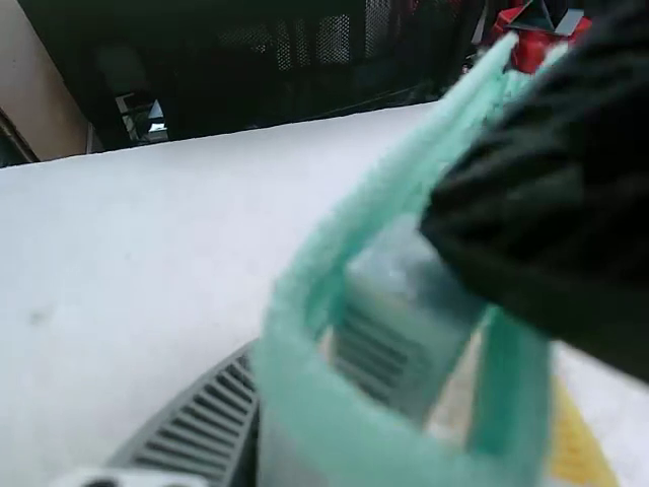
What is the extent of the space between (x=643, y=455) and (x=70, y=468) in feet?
0.99

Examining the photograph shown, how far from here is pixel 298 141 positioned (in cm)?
45.8

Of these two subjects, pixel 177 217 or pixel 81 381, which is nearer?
pixel 81 381

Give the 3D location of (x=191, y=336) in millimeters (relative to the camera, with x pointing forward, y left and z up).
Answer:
(306, 89, -60)

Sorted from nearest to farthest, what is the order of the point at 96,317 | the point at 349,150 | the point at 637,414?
the point at 637,414 < the point at 96,317 < the point at 349,150

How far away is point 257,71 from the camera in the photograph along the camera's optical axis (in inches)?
23.55

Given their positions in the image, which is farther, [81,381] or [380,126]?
[380,126]

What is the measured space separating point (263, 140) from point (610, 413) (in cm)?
36.6

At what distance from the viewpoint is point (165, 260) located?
0.36 m

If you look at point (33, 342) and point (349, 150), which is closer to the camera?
point (33, 342)

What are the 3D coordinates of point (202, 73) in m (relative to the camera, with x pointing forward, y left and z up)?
(0.600, 0.161, 0.225)

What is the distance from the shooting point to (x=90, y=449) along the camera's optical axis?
0.26 meters

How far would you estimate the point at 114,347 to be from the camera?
305 mm

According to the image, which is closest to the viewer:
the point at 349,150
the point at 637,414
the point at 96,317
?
the point at 637,414

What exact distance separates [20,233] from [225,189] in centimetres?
18.0

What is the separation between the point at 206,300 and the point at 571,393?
9.25 inches

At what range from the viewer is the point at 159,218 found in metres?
0.40

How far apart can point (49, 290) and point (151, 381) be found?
0.429 feet

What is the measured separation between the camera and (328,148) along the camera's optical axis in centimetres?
44.4

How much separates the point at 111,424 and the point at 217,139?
299 millimetres

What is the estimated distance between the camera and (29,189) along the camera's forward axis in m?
0.45

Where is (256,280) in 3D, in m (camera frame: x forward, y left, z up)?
(0.335, 0.051, -0.025)

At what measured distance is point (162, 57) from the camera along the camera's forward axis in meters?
0.58
